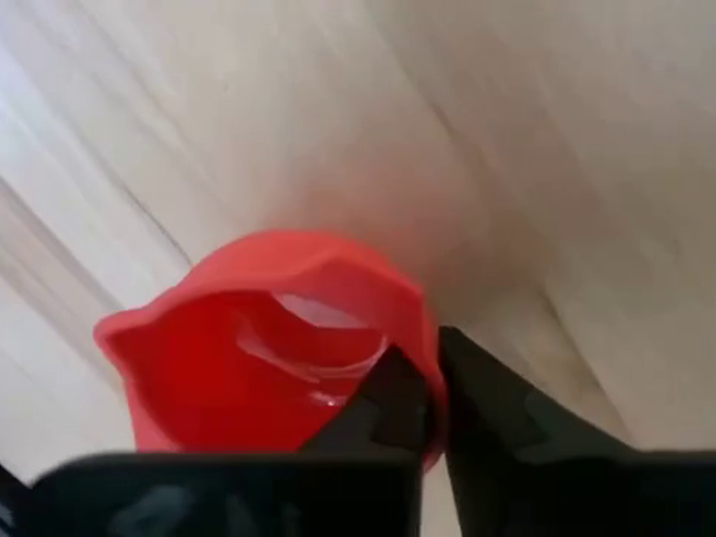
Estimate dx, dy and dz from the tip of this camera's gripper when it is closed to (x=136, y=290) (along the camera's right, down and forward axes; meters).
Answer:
(-0.067, -0.014, 0.004)

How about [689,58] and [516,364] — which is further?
[516,364]

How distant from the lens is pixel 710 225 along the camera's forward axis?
0.263ft

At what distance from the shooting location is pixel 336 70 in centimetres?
8.4

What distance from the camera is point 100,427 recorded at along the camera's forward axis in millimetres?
135

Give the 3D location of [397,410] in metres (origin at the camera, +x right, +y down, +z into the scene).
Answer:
(0.006, 0.020, 0.066)

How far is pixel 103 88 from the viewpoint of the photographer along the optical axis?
0.309ft

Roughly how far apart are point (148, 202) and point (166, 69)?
2.7 cm

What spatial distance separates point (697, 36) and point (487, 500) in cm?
7.7

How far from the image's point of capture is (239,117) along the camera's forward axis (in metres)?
0.091

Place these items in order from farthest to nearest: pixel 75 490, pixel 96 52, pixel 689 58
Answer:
pixel 96 52
pixel 689 58
pixel 75 490

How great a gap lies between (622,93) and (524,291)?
39 mm

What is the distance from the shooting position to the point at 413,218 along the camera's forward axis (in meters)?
0.091

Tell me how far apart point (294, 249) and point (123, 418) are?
79mm

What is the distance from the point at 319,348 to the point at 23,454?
10.5 cm

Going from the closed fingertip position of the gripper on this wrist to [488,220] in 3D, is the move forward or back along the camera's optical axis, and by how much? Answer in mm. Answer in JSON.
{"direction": "back", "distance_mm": 20}

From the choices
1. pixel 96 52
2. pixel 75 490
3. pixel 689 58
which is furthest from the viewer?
pixel 96 52

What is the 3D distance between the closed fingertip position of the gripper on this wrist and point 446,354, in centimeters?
2.0

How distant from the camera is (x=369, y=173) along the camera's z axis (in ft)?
0.294

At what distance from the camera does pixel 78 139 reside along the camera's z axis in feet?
0.328

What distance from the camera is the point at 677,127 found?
2.96 inches

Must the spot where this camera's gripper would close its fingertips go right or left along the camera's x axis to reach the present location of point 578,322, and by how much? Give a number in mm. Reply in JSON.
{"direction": "right", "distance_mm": 26}

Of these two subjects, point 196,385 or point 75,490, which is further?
point 196,385

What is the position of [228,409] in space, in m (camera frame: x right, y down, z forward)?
(-0.027, 0.030, 0.103)

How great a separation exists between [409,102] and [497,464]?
2.33 inches

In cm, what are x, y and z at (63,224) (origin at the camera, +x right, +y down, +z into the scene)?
(-6.4, -1.0, 10.9)

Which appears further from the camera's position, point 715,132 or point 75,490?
point 715,132
